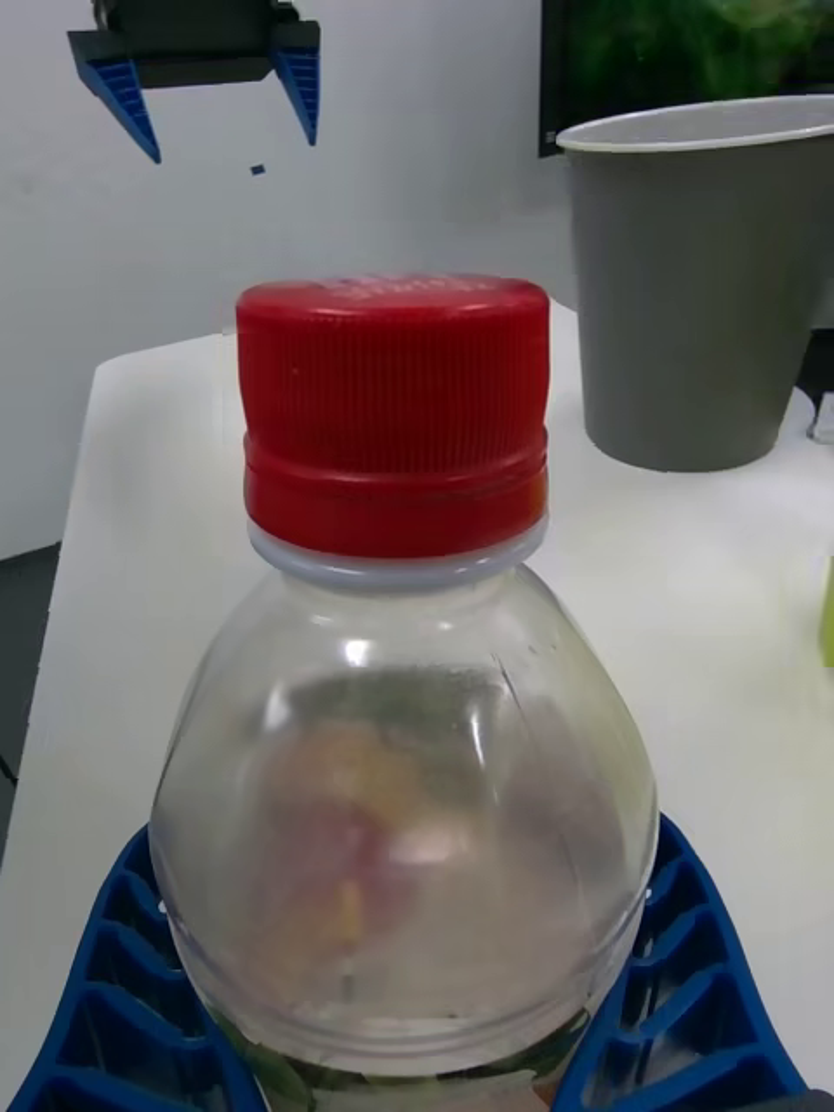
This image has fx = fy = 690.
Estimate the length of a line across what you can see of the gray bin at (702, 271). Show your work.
Actual size: about 28.7 cm
Edges: (695, 104), (728, 466)
Size in pixels = sqrt((728 - 695)^2 + (466 - 104)^2) = 364 px
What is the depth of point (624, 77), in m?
1.461
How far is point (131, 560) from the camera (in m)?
0.522
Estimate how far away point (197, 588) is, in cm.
48.6
